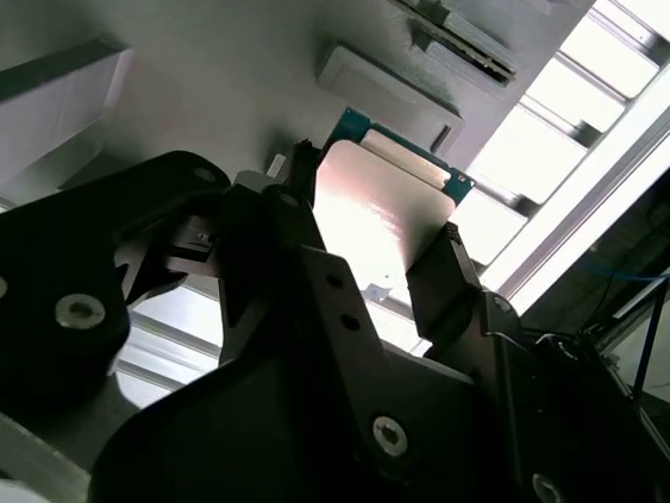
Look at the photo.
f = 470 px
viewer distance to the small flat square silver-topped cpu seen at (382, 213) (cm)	14.6
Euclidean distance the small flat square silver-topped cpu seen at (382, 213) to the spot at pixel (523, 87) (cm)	8.7
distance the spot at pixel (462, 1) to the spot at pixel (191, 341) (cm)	20.0
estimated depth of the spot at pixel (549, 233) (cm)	22.6
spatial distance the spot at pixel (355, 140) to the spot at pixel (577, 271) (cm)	123.2
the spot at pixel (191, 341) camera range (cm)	24.7
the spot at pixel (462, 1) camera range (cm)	16.6
